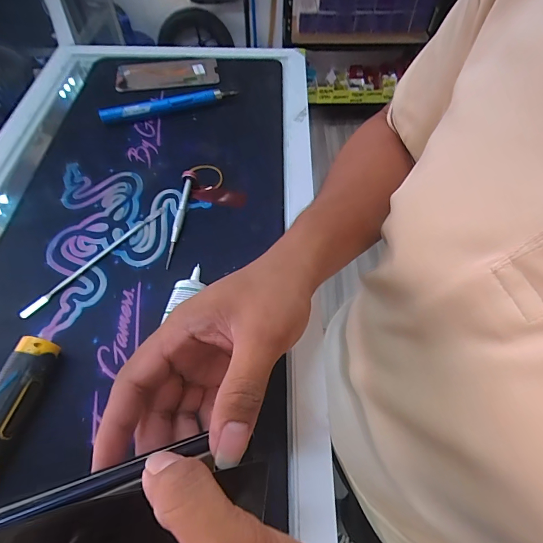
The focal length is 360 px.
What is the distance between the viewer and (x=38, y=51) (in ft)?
3.530

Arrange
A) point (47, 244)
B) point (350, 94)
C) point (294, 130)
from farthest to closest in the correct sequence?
point (350, 94)
point (294, 130)
point (47, 244)

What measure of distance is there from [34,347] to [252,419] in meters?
0.198

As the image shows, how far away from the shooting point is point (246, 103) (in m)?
0.496

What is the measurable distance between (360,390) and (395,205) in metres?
0.149

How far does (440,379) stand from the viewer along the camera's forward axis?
20.5cm

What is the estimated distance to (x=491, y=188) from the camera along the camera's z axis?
6.78 inches

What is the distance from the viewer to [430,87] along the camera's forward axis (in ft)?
0.912

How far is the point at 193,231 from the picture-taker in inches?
14.89

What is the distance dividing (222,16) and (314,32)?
1.632ft

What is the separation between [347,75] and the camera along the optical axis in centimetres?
207.3

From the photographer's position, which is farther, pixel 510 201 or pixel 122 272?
pixel 122 272

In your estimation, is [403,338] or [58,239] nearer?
[403,338]

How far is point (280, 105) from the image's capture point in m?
0.507

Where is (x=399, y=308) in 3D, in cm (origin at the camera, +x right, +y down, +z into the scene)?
(8.7, 2.5, 24.2)

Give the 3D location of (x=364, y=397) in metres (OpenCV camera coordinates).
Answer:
(0.074, 0.100, 0.286)

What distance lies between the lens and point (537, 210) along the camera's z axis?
0.150m

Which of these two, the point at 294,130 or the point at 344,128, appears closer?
the point at 294,130

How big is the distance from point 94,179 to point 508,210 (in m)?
0.410

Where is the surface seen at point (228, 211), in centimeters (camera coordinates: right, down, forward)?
(-4.8, -6.7, 39.9)

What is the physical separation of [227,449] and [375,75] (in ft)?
7.957

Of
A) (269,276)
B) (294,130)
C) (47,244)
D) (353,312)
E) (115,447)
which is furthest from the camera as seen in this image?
(294,130)
